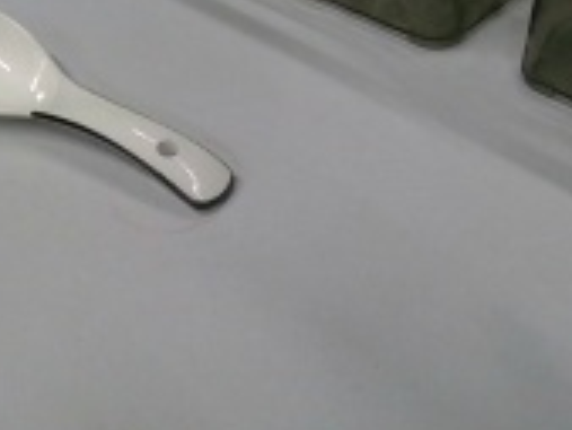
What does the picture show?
A white spoon with a dark edge and a hole in its handle lies on a plain grey surface, with two dark green objects at the top edge.

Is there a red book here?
No, there is no red book in view.

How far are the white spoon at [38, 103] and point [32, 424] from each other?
4.3 inches.

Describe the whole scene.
A glossy white spoon with a dark rim enters from the left side of a mostly empty grey surface, with only part of it in view. Two dark greenish objects are partly visible along the top and upper right edges. Soft shadows fall across the surface, and the image is slightly blurry.

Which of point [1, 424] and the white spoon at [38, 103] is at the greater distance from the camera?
The white spoon at [38, 103].

